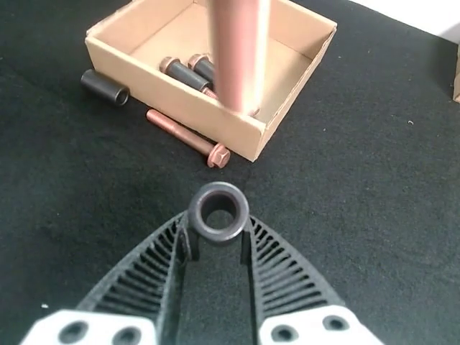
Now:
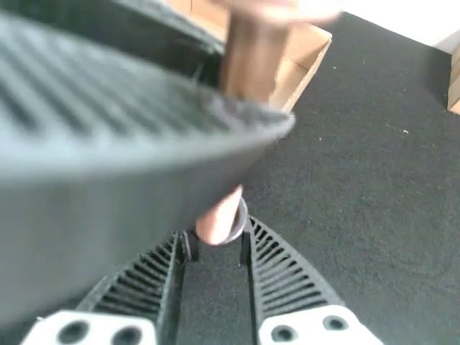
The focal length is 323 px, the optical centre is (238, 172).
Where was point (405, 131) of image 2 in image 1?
[409, 121]
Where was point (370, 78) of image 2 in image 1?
[375, 68]
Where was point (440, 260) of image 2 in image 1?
[443, 250]
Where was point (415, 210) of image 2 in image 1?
[419, 200]
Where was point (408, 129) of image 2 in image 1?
[413, 119]
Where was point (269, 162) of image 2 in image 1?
[273, 152]
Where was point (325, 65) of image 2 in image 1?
[329, 55]
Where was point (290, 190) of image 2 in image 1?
[293, 180]
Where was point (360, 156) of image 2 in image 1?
[364, 146]
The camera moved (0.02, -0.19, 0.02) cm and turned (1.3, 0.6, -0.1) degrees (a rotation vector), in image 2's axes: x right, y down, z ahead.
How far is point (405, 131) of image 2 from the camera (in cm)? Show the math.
Match in image 1: (409, 121)
Lens distortion: small
With the camera's turn undone = (409, 121) rotated by (-1.3, -0.6, 0.1) degrees = (404, 129)
Shift in y = 129 - 131 = -2 px, too small to triangulate
Depth by eye ~ 31.3 cm
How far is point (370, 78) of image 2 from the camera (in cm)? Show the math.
Match in image 1: (375, 68)
Lens distortion: small
With the camera's turn undone = (375, 68) rotated by (-1.3, -0.6, 0.1) degrees = (370, 77)
Shift in y = 77 - 78 = -1 px, too small to triangulate
Depth by eye ~ 35.1 cm
